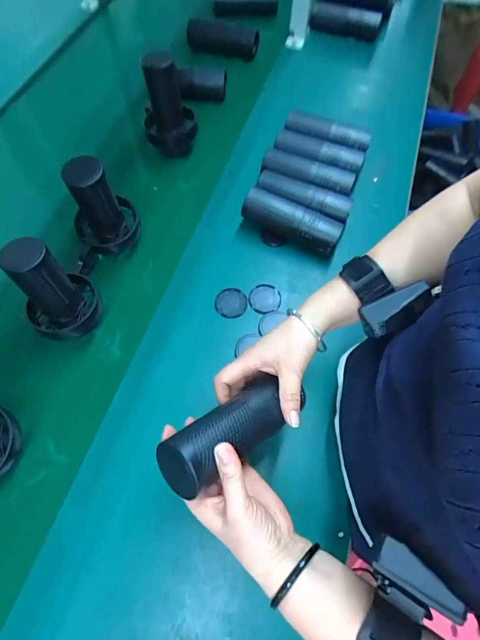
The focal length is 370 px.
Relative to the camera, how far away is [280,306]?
0.578m

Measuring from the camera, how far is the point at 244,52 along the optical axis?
3.201ft

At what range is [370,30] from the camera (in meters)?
1.105

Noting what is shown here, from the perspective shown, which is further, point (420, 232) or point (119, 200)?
point (119, 200)

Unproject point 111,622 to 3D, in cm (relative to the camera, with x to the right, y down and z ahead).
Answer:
(-14.3, 33.7, 41.5)

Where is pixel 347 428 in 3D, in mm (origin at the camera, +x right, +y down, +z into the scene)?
(117, 118, 403)

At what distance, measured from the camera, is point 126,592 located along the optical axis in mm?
428

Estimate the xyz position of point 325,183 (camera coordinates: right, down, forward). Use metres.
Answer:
(0.147, -0.236, 0.642)

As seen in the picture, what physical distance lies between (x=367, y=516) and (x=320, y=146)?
594 mm

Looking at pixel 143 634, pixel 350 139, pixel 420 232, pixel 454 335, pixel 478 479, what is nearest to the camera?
pixel 478 479

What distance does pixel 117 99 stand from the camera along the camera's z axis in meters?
1.198

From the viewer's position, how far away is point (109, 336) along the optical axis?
65.1cm

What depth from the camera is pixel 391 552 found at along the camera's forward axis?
29.5 cm

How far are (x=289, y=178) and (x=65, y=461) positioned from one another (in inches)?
24.32

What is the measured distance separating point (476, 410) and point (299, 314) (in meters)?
0.225

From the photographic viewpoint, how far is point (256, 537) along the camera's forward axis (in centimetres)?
29.7

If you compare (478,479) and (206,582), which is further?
(206,582)

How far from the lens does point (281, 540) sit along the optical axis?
310mm

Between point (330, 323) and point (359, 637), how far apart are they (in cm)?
25.5

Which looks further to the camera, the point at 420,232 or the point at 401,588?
the point at 420,232

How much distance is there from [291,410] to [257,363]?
5.9 cm

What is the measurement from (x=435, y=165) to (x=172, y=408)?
50.43 inches

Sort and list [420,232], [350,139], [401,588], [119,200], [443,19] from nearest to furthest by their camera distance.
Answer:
1. [401,588]
2. [420,232]
3. [119,200]
4. [350,139]
5. [443,19]
